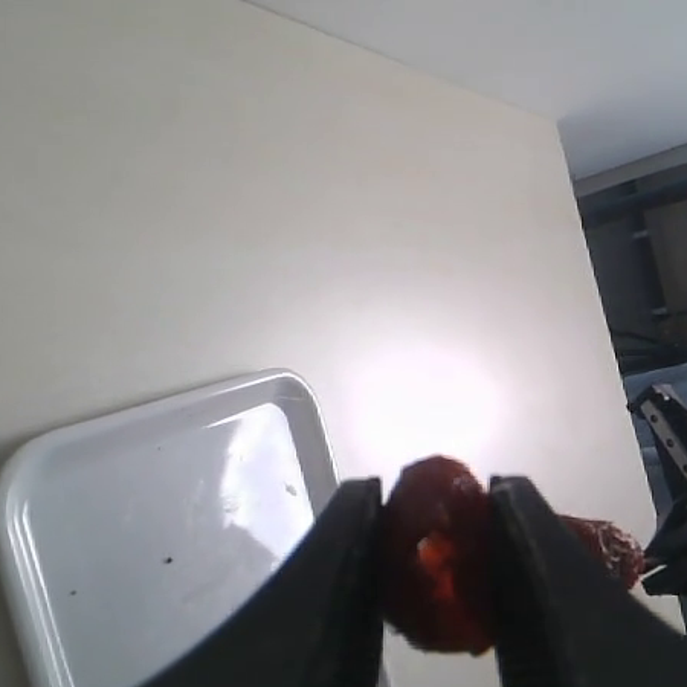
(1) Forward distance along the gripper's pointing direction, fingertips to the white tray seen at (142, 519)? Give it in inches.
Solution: ~7.0 inches.
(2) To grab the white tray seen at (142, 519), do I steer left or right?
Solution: Left.
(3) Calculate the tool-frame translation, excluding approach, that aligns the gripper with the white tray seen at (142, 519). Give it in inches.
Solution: Left: 4.9 inches, then down: 4.7 inches.
